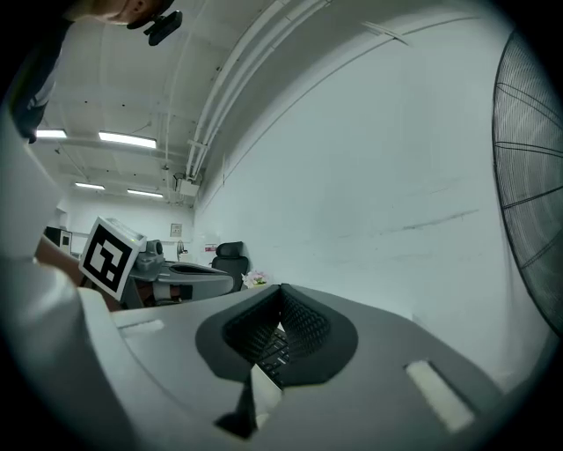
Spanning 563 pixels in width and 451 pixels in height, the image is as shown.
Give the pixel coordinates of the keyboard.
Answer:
[274,348]

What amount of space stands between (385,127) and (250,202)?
108.6 cm

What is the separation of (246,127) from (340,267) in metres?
1.88

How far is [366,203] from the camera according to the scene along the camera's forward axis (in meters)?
0.48

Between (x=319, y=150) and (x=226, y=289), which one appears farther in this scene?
(x=319, y=150)

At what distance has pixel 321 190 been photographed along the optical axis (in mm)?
642

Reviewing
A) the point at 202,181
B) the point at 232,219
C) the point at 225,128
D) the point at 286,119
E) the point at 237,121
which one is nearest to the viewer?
the point at 286,119

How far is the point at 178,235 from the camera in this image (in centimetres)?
421.8

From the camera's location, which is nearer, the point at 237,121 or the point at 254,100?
the point at 254,100

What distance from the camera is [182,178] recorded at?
271.1cm

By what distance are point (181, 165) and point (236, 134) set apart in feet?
6.99

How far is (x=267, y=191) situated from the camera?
3.256ft

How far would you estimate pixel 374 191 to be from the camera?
453mm

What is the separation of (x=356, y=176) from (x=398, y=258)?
1.189 feet

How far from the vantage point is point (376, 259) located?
42.7 centimetres

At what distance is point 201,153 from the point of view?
192.7 cm

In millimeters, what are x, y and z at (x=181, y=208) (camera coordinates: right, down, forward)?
(-3908, -537, 4439)

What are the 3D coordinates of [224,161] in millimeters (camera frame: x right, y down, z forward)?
(-963, -1013, 2015)
